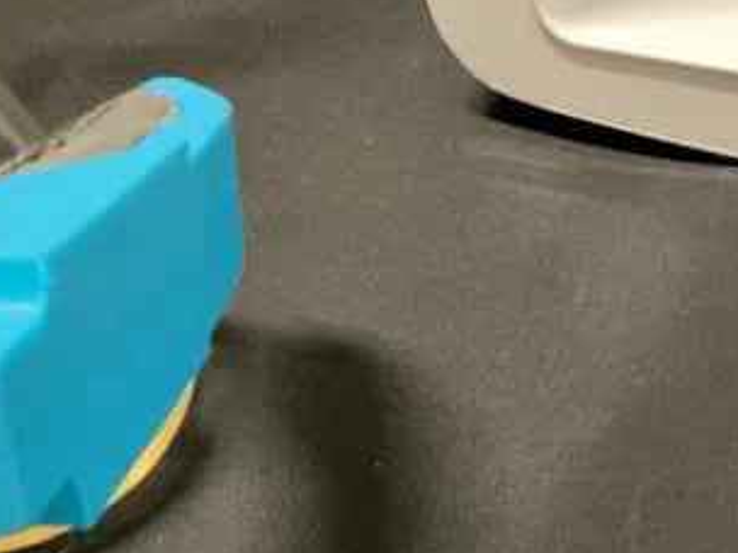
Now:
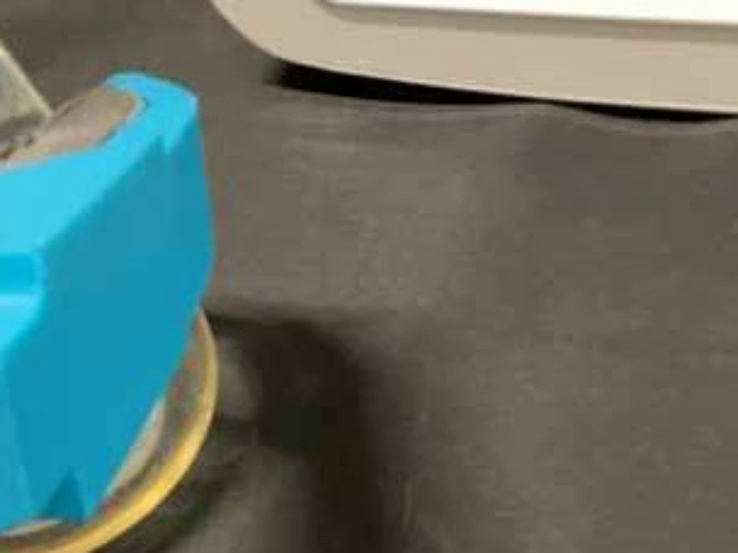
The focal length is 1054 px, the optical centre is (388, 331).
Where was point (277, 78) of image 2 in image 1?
[489, 110]
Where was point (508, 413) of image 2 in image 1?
[723, 522]
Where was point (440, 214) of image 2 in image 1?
[655, 283]
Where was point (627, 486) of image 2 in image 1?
out of view
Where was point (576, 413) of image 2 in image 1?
out of view
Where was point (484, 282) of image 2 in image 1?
[701, 367]
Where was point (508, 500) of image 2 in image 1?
out of view
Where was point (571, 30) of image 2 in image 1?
out of view
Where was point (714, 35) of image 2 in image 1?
out of view
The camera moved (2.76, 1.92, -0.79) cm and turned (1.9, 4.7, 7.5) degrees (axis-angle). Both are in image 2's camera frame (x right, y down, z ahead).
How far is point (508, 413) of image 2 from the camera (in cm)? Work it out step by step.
Match in image 1: (723, 522)
Lens distortion: small
Corrected for the turn = (723, 522) rotated by (-1.9, -4.7, -7.5) degrees = (656, 514)
Parallax in x = 656 - 508 = 148 px
Pixels from centre = 656 - 388 = 268 px
Depth = (focal length * move right - pixels from centre * move ahead) / parallax = (1054 * 2.76 - 268 * (-0.79)) / 148 = (2909.04 - (-211.72)) / 148 = 3120.76 / 148 = 21.1 cm
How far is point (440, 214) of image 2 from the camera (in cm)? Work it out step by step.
Match in image 1: (655, 283)
Lens distortion: small
Corrected for the turn = (655, 283) rotated by (-1.9, -4.7, -7.5) degrees = (559, 290)
Parallax in x = 559 - 440 = 119 px
Pixels from centre = 559 - 388 = 171 px
Depth = (focal length * move right - pixels from centre * move ahead) / parallax = (1054 * 2.76 - 171 * (-0.79)) / 119 = (2909.04 - (-135.09)) / 119 = 3044.13 / 119 = 25.6 cm
